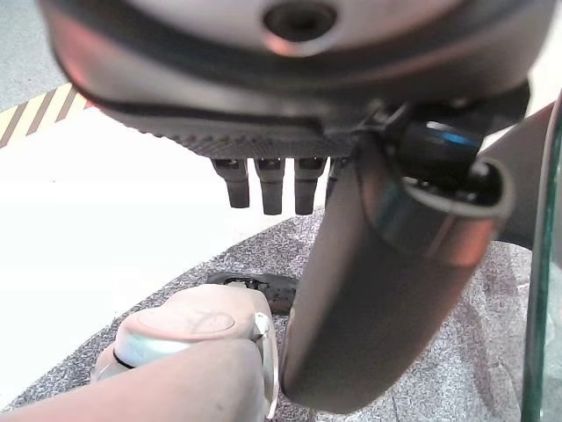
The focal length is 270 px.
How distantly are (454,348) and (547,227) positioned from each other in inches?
16.22

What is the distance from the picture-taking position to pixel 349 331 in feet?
0.23

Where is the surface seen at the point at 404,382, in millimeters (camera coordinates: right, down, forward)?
(201, 292, 484)

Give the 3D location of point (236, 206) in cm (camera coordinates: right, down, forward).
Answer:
(-3.5, -0.9, 16.5)

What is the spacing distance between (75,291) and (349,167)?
1.853 ft

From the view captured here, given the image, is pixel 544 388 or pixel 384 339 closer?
pixel 384 339

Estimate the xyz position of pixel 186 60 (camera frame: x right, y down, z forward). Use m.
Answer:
(-0.020, -0.029, 0.049)

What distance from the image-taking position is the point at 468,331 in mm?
519

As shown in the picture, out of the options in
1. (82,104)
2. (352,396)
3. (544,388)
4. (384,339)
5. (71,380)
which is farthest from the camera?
(82,104)

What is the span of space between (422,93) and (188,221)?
507 mm

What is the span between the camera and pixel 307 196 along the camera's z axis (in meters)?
0.17

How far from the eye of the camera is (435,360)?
499 millimetres

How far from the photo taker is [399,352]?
7.0 cm

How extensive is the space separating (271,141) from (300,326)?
0.190 feet

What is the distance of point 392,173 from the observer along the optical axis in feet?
0.17

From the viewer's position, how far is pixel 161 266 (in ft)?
1.59

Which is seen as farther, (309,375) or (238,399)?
(238,399)

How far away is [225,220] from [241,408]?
0.41 m

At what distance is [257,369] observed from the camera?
172 millimetres

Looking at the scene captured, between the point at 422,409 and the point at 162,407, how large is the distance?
54.6 cm

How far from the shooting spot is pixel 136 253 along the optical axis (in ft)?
1.59

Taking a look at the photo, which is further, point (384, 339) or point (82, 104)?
point (82, 104)

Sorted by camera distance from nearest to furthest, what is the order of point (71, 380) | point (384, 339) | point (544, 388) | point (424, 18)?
point (424, 18) < point (384, 339) < point (544, 388) < point (71, 380)
